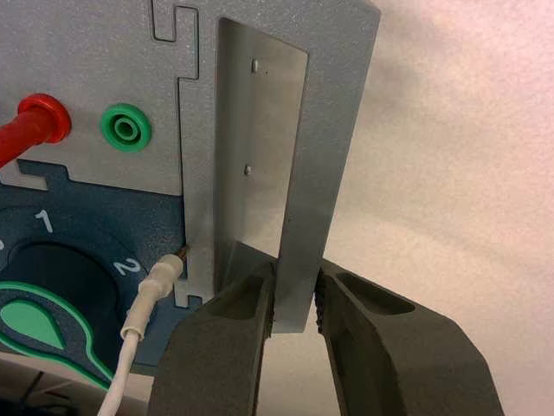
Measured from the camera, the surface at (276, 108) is 18.3 centimeters away.
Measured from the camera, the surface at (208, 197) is 12.1 centimeters away.
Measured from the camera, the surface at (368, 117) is 18.1 centimeters away.
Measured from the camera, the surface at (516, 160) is 18.5 centimeters away.
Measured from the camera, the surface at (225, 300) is 9.6 centimeters away.
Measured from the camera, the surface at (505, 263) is 22.2 centimeters away.
